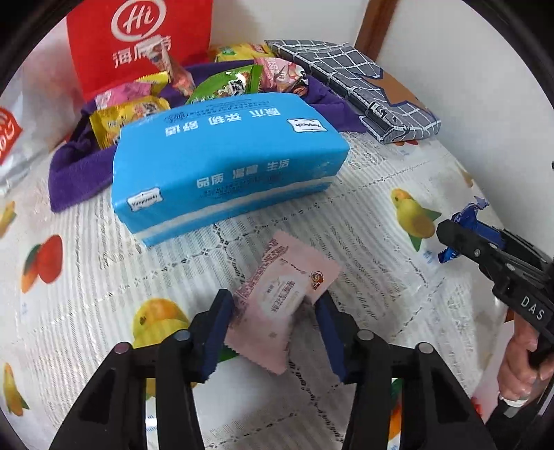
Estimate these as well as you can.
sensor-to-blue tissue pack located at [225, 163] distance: 10.7 cm
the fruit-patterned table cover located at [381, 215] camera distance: 17.8 cm
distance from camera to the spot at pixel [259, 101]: 13.5 cm
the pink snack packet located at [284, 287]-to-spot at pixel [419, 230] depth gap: 6.2 cm
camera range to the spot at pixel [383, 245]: 16.1 cm
